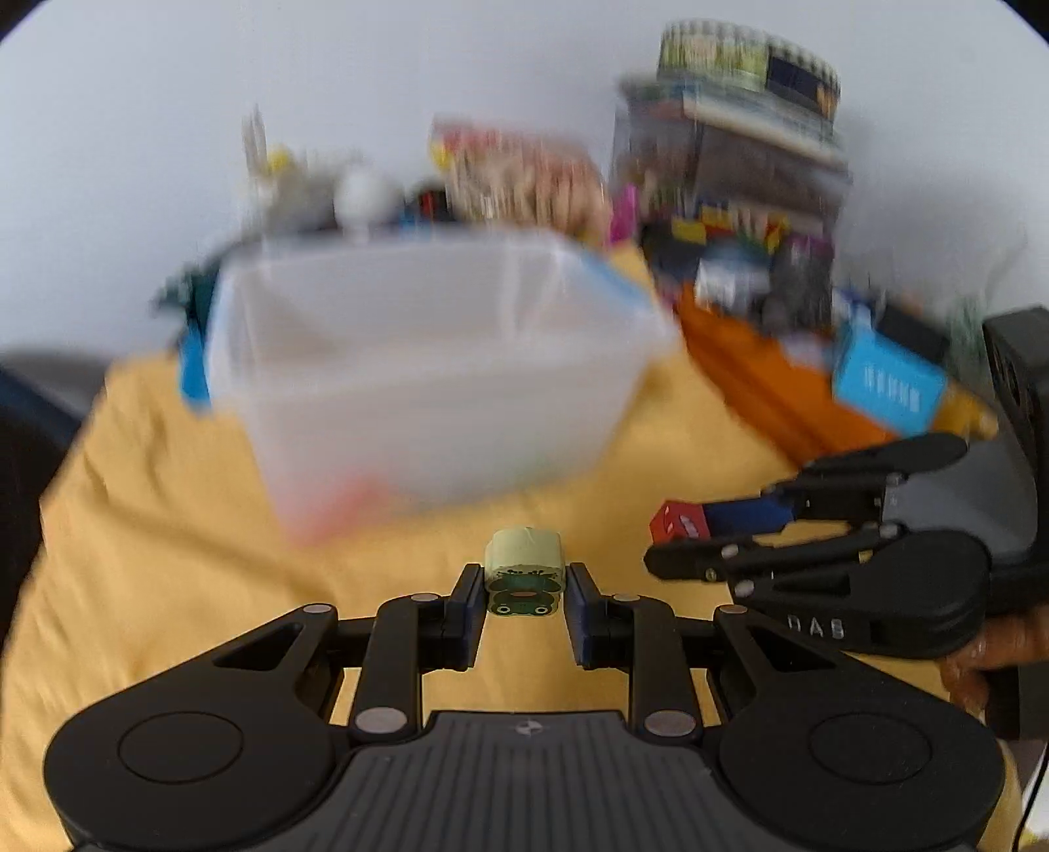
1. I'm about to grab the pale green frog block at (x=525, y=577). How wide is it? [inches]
Around 0.9 in across.
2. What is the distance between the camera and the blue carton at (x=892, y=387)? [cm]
Close to 31.3 cm.
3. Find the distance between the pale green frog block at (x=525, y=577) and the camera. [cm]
It's about 14.3 cm away.
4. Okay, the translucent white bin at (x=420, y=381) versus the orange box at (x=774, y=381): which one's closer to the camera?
Should be the translucent white bin.
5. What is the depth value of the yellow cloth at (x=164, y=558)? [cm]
I'd estimate 23.5 cm.
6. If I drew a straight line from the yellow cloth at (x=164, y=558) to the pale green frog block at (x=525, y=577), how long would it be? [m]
approx 0.238 m
